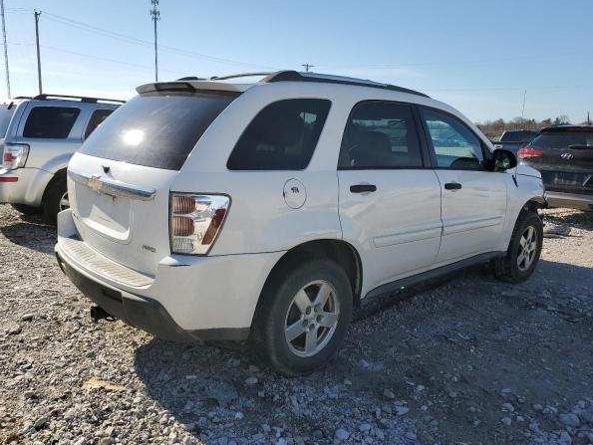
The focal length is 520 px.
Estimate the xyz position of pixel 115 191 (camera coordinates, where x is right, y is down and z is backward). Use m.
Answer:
(-1.05, -0.18, -2.96)

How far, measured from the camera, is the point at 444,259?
4.37 meters

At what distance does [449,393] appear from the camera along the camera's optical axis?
320 cm

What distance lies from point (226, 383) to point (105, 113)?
5.82 m

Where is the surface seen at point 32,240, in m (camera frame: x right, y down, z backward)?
(-3.40, 0.23, -6.59)

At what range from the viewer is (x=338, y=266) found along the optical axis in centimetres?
334

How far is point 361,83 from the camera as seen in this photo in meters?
3.75

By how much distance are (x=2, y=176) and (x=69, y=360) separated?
4.28 m

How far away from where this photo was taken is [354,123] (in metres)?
3.49

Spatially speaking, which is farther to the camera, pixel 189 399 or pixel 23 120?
pixel 23 120

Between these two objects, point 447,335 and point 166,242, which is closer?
point 166,242

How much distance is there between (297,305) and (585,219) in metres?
8.47

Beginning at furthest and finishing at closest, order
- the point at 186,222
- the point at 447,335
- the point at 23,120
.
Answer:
1. the point at 23,120
2. the point at 447,335
3. the point at 186,222

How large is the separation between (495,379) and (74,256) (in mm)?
2855

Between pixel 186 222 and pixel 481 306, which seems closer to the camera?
pixel 186 222

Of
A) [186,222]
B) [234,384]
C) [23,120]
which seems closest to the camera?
[186,222]

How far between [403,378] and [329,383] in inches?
19.2

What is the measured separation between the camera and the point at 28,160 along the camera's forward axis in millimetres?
6745

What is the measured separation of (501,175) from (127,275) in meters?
3.64

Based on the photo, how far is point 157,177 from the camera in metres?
2.75

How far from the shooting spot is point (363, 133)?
3.55 meters

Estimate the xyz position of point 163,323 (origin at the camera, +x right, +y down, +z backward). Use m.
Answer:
(-0.70, 0.53, -2.70)

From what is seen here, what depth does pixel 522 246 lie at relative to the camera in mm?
5482
